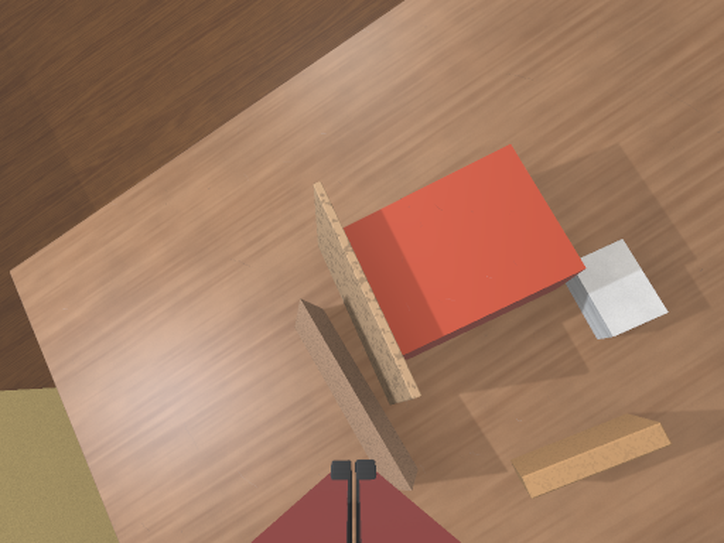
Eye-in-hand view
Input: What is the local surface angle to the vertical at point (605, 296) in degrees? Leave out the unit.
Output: 90
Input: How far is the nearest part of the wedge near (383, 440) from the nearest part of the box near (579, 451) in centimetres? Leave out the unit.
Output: 5.7
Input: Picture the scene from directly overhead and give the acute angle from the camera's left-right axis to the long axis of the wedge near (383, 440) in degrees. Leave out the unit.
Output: 58
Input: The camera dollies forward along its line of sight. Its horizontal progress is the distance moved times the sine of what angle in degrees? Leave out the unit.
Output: 15
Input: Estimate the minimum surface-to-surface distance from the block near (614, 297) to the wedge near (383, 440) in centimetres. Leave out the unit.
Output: 13.9
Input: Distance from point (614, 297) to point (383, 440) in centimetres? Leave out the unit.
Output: 15.5
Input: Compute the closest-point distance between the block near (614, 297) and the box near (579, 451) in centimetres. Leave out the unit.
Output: 4.6
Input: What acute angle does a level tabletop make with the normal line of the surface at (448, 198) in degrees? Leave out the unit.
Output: 90
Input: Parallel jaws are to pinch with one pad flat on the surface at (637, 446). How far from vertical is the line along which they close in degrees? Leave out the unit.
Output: 0
